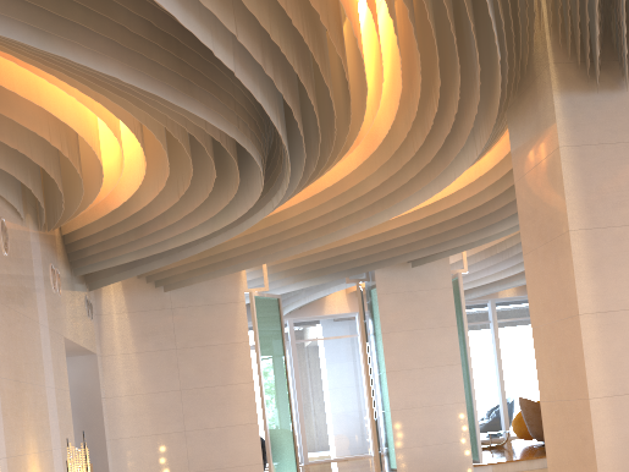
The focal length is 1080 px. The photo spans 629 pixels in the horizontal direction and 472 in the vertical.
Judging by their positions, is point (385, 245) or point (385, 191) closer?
point (385, 191)

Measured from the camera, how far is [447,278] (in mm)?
17558

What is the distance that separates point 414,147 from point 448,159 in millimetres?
369

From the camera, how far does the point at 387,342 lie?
17299 mm

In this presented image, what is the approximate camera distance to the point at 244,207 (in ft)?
37.5

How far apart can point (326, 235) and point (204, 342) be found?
4.13 m

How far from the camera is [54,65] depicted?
762 centimetres

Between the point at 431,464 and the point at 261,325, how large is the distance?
11.6ft

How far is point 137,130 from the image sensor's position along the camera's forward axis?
9.94m

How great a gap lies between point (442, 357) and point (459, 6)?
9.11 m

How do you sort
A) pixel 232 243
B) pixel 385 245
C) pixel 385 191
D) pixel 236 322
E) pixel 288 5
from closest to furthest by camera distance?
1. pixel 288 5
2. pixel 385 191
3. pixel 232 243
4. pixel 385 245
5. pixel 236 322

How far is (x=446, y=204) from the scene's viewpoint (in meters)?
14.3

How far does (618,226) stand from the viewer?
7.93m

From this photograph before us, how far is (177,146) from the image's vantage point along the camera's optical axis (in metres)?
11.6

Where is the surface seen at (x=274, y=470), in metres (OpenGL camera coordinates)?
(-0.66, -3.74, -17.24)

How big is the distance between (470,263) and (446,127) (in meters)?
10.6

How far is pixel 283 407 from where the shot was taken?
1793 cm

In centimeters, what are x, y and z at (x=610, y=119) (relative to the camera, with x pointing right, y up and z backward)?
(221, 88, -806)

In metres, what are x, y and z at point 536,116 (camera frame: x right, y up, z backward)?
(1.73, 0.93, -8.49)

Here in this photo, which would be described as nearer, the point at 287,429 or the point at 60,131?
the point at 60,131

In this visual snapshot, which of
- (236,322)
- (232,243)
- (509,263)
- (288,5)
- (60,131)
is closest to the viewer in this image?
(288,5)

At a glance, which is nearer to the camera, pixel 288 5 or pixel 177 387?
pixel 288 5

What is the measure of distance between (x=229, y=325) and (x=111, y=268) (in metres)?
2.52
